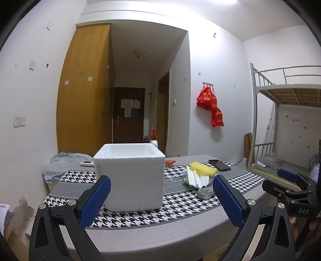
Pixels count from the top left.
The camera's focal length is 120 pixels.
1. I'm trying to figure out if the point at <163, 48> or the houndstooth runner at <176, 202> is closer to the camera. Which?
the houndstooth runner at <176, 202>
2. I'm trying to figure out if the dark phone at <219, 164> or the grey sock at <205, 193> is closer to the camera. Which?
the grey sock
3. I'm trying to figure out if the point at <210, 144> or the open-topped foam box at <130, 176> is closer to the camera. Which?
the open-topped foam box at <130, 176>
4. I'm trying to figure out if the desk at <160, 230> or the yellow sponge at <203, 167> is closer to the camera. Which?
the desk
